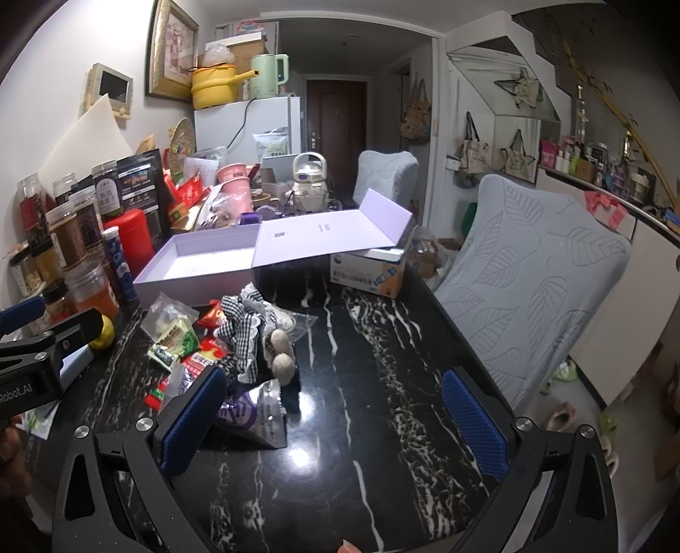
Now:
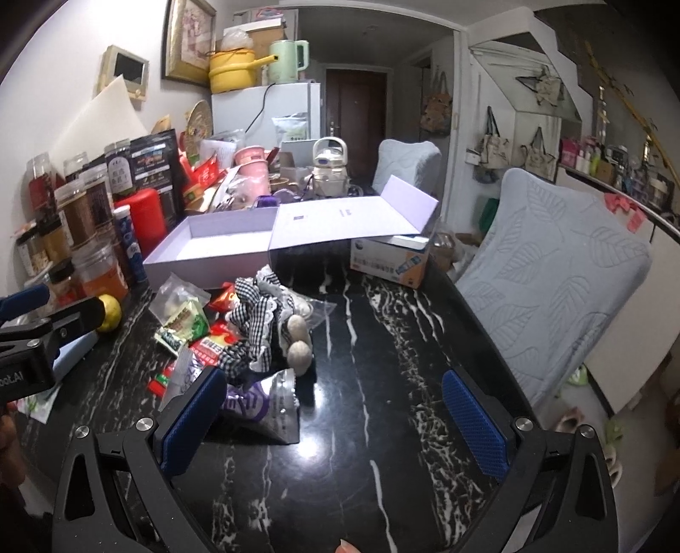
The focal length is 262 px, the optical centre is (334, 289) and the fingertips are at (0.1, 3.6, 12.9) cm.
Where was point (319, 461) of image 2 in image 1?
[305, 463]
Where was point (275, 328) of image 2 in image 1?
[259, 342]
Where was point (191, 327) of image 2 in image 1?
[182, 343]
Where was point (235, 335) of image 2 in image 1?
[223, 350]
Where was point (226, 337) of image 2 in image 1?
[215, 352]
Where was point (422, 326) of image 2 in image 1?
[400, 334]
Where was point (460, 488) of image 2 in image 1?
[440, 484]
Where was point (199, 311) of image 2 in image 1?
[189, 328]
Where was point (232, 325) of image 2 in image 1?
[220, 340]
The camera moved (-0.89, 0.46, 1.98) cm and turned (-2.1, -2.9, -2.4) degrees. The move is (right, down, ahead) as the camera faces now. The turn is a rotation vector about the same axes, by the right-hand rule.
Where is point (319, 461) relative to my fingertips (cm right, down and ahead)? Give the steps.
Match in image 1: (305, 463)
Lens distortion: too large to triangulate
Estimated depth ≈ 18.2 cm
Right of the camera ≈ -1.3 cm
Down from the camera ≈ 14.1 cm
From the fingertips = (right, down, depth) − fingertips = (-1.3, 14.1, 18.2) − (0.1, 3.6, 12.9) = (-1.4, 10.5, 5.3) cm
Between the fingers? no
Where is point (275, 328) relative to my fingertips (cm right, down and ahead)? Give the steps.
Match in image 1: (259, 342)
Lens distortion: small
With the camera's turn undone = (259, 342) rotated by (2.1, 2.9, 2.4) degrees = (272, 329)
Disparity in x = 272 − 275 = -3 px, too small to triangulate
Estimated depth ≈ 23.6 cm
Right of the camera ≈ -5.5 cm
Down from the camera ≈ 3.5 cm
From the fingertips = (right, down, depth) − fingertips = (-5.5, 3.5, 23.6) − (0.1, 3.6, 12.9) = (-5.6, -0.1, 10.7) cm
Between the fingers? no
